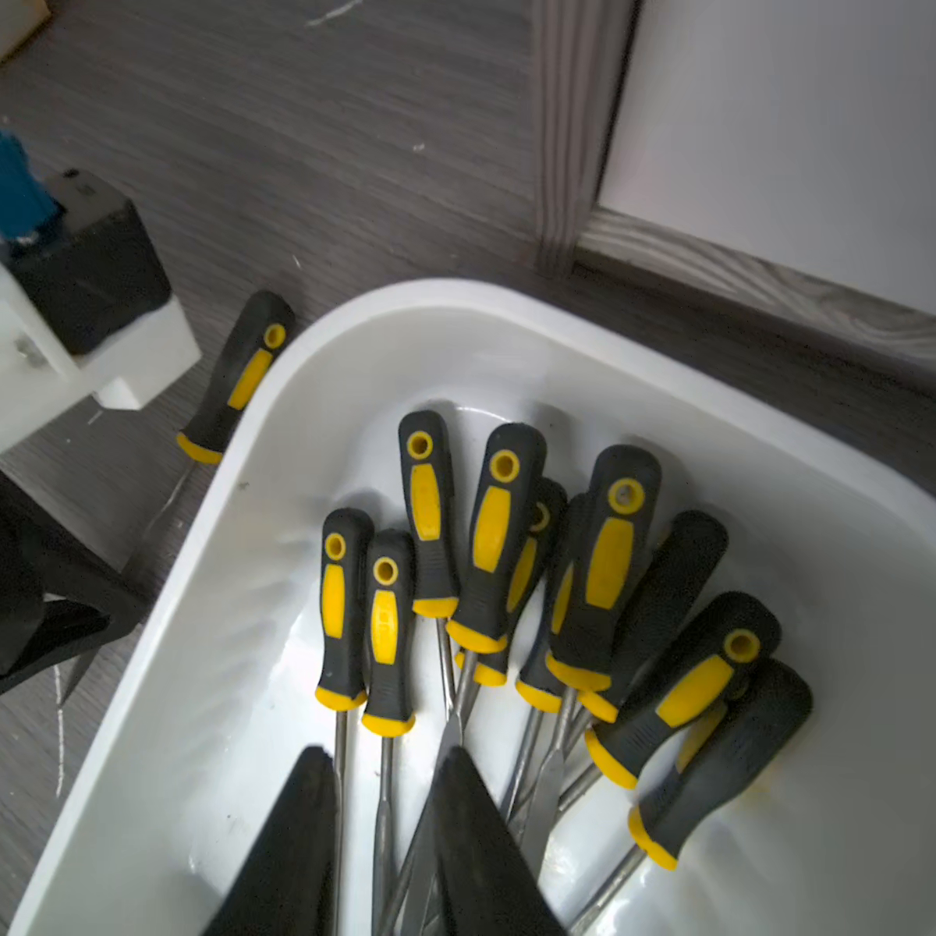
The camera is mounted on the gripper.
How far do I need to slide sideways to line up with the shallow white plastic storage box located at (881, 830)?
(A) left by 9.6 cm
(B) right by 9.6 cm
B
